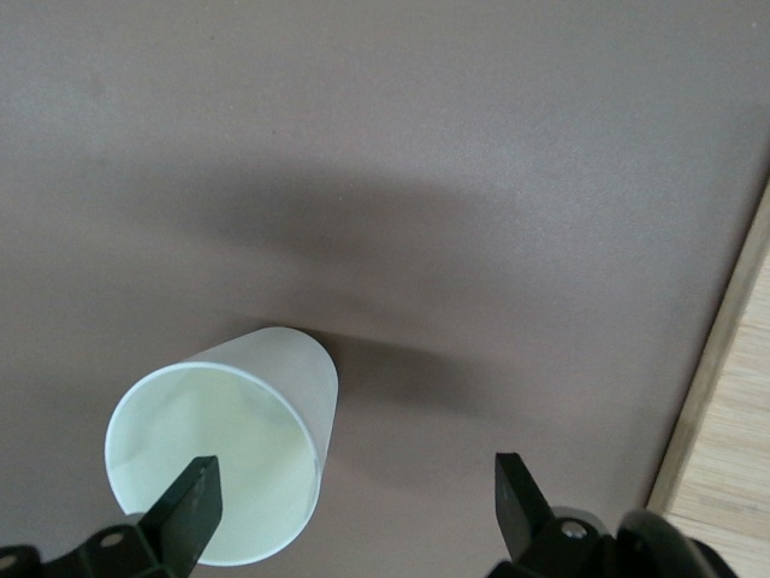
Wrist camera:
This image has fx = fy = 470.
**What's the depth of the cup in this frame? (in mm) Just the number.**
237

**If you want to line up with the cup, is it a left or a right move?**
left

